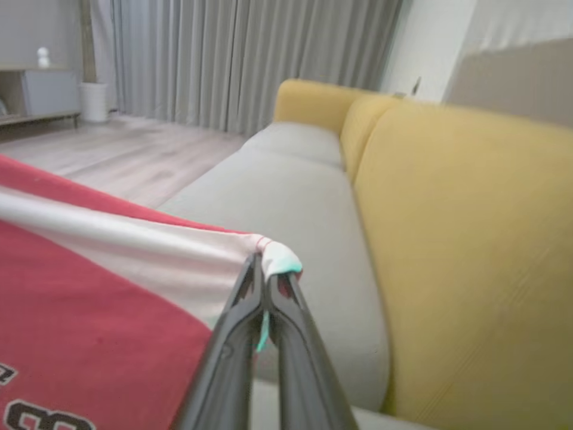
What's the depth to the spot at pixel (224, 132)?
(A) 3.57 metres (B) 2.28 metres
A
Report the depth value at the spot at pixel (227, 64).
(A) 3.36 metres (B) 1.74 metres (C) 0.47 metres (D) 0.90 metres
A
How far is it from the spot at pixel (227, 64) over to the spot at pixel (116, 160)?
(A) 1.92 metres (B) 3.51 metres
A
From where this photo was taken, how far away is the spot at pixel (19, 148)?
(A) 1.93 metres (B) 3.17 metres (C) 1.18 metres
A
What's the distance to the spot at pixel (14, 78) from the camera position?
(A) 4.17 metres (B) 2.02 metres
B
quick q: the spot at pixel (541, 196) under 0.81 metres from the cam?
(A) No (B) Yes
B
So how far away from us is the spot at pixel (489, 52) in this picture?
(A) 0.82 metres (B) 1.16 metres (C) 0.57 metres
B
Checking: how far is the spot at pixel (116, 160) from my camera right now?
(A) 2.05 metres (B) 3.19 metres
A
